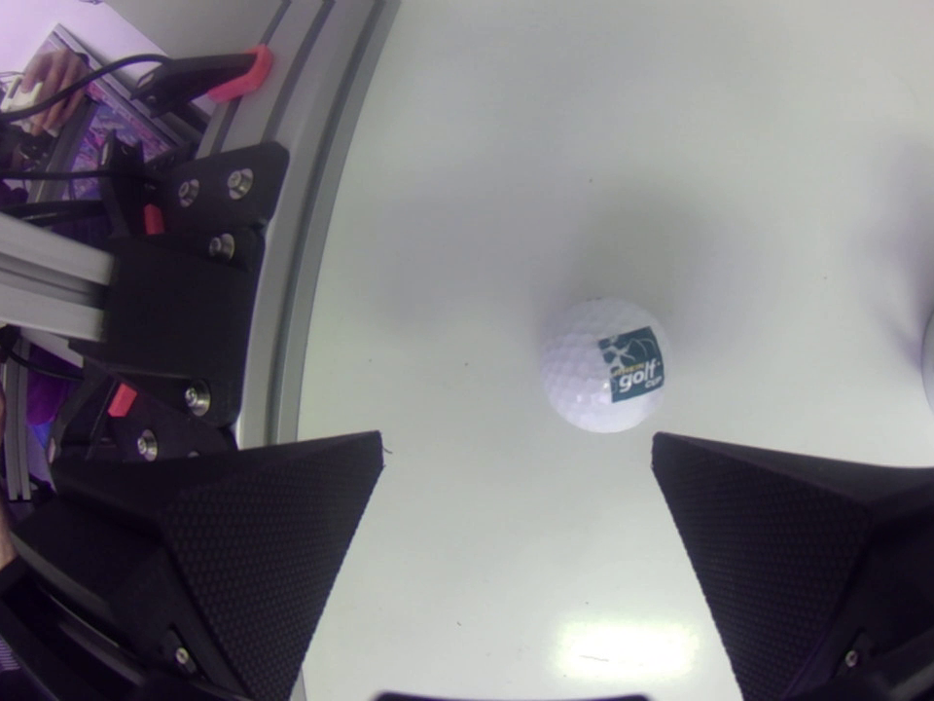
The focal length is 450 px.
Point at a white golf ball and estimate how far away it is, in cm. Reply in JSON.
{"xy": [602, 358], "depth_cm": 12.3}
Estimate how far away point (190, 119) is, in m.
0.20
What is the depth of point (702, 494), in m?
0.09
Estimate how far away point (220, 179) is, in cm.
15.6
